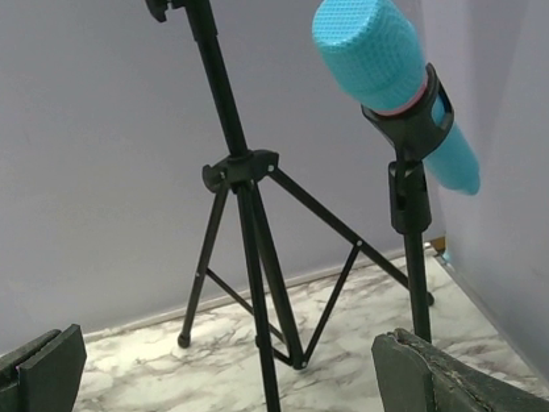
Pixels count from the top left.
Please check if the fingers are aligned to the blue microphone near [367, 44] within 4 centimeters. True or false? False
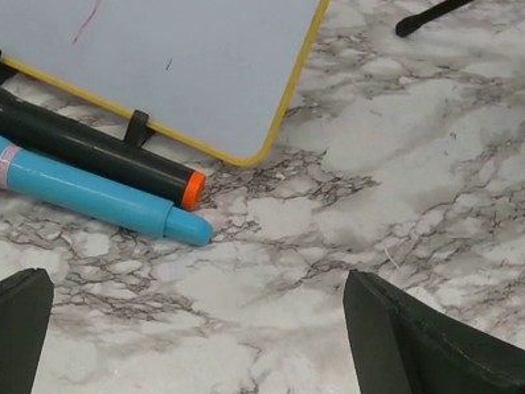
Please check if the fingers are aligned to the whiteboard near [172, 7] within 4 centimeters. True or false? False
